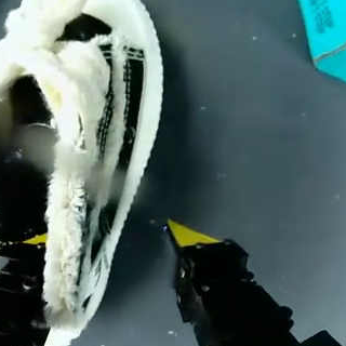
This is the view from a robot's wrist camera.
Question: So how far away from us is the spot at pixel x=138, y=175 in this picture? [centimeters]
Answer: 12.4 centimeters.

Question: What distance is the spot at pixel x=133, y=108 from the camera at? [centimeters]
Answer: 10.5 centimeters.

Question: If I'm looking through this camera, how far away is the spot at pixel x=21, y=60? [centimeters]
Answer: 5.9 centimeters.

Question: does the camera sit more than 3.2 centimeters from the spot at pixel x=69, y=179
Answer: Yes.

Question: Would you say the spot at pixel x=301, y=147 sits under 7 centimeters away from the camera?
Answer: No.

